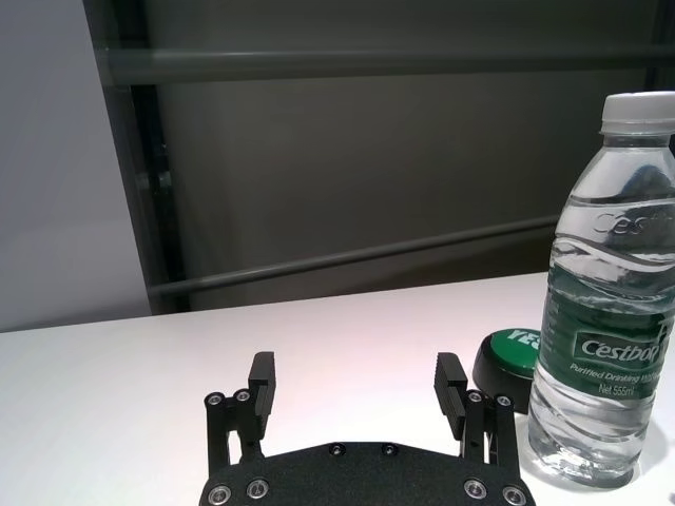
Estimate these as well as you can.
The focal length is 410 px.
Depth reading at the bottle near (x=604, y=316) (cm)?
21.1 cm
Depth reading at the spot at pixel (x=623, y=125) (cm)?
20.1 cm
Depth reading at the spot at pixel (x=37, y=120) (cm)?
42.2 cm
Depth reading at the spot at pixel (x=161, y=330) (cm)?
44.4 cm
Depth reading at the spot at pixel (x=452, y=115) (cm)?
95.2 cm
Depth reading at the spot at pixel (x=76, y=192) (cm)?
45.3 cm
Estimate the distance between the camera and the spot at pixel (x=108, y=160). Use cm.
45.3 cm
